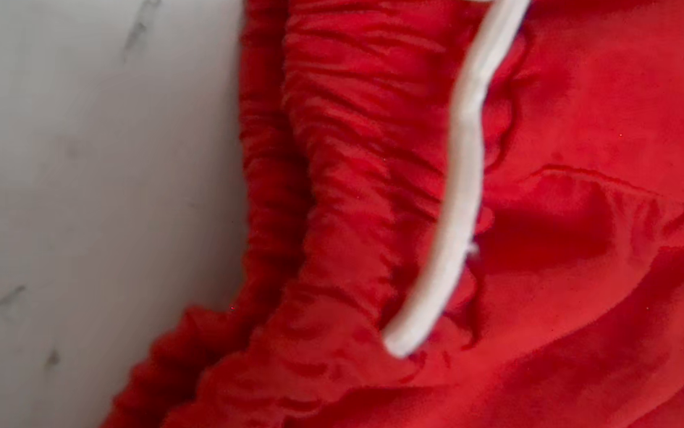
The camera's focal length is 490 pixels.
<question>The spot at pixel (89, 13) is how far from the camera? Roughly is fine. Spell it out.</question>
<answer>Sixty-one millimetres</answer>
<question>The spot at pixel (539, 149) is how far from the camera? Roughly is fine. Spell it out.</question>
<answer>One hundred twenty-four millimetres</answer>
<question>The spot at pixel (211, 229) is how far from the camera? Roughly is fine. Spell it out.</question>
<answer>Seventy-nine millimetres</answer>
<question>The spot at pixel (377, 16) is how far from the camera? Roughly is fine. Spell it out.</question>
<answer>Ninety millimetres</answer>
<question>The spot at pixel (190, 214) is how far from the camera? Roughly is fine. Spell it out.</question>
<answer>Seventy-six millimetres</answer>
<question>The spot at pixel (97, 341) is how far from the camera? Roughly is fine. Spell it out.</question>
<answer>Sixty-eight millimetres</answer>
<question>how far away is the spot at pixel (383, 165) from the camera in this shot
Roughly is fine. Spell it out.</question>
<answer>Ninety-four millimetres</answer>
